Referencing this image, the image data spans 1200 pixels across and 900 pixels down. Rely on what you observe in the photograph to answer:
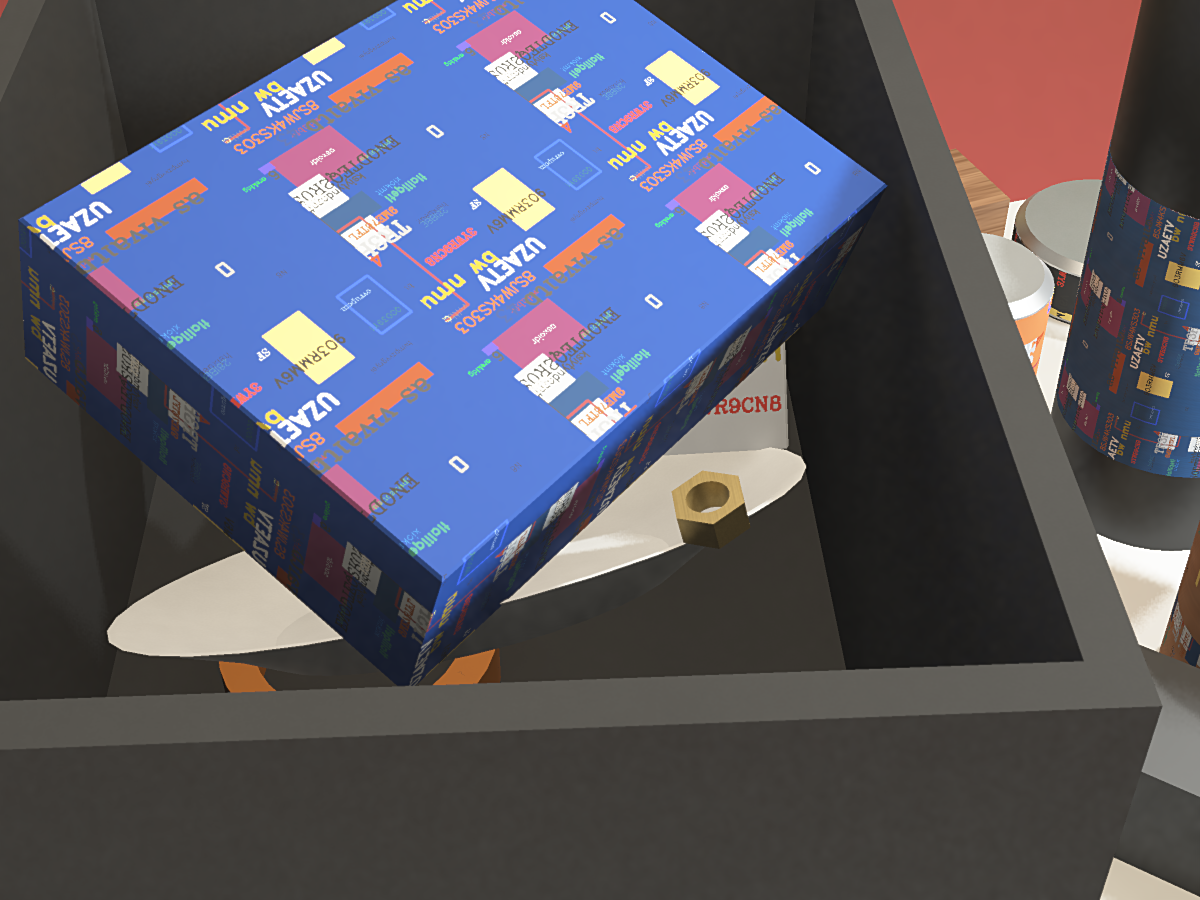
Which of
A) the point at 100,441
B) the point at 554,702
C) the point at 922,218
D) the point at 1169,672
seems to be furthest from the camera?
the point at 100,441

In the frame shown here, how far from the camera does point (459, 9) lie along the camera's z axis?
504 mm

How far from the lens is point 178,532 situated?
0.69m

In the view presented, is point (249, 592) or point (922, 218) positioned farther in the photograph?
point (249, 592)

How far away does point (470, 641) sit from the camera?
488 millimetres

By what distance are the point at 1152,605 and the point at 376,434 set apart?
1.240 ft

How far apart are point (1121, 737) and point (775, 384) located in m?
0.27

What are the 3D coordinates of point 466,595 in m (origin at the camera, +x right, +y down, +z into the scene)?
(-0.033, 0.036, 0.417)

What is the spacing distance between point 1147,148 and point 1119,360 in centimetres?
8.8

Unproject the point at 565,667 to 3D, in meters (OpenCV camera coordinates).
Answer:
(-0.013, 0.082, 0.638)

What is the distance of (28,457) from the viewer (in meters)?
0.54

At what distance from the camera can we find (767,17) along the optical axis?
66.1 centimetres

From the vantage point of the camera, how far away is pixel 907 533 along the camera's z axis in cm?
51.9

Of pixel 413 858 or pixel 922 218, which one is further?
pixel 922 218

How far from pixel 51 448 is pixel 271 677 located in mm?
124

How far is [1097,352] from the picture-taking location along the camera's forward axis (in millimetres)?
654

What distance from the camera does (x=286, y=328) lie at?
1.379 feet

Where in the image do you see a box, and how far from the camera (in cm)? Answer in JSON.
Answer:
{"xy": [438, 296], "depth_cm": 43.8}
